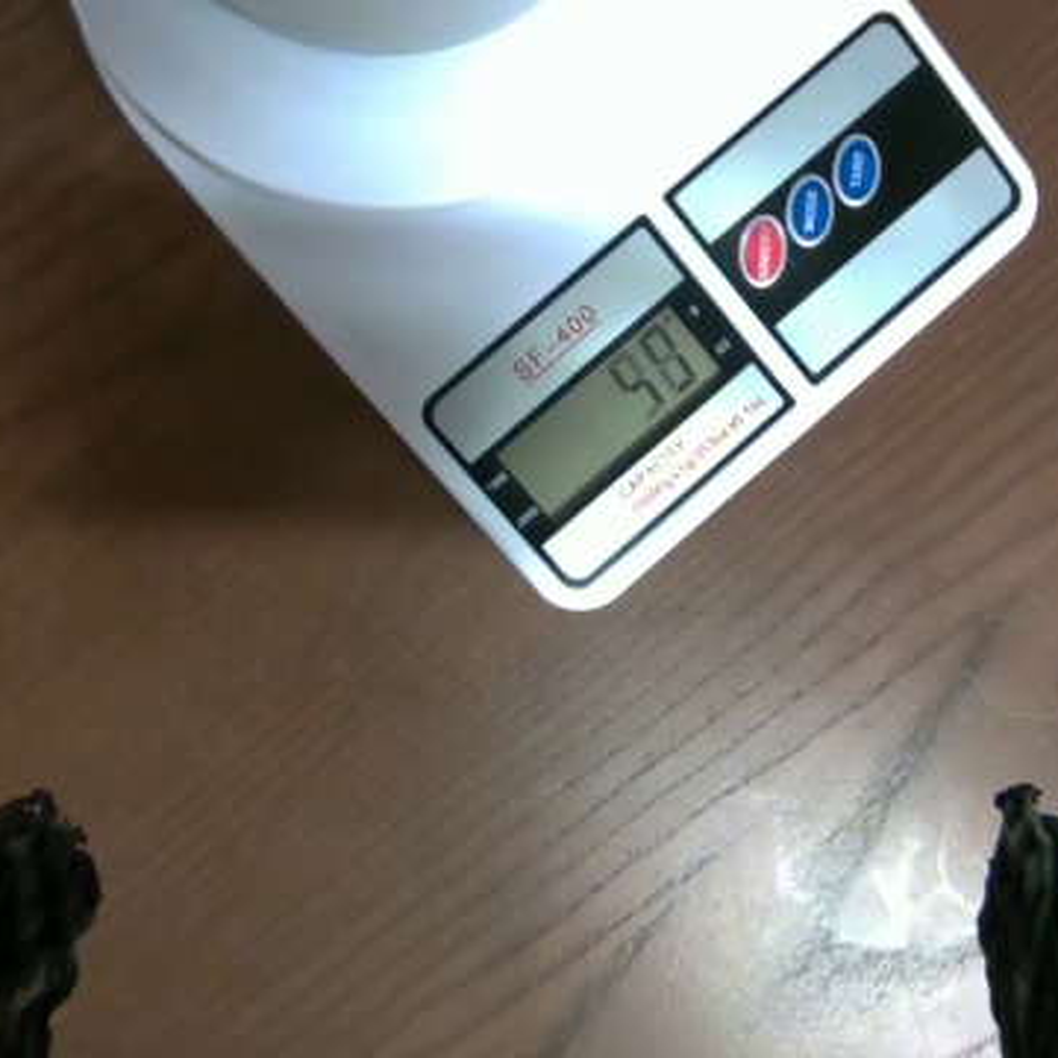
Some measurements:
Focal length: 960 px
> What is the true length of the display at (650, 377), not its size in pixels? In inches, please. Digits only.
2.0
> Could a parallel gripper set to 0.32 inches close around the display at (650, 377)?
no
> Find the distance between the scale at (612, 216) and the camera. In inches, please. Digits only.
8.4
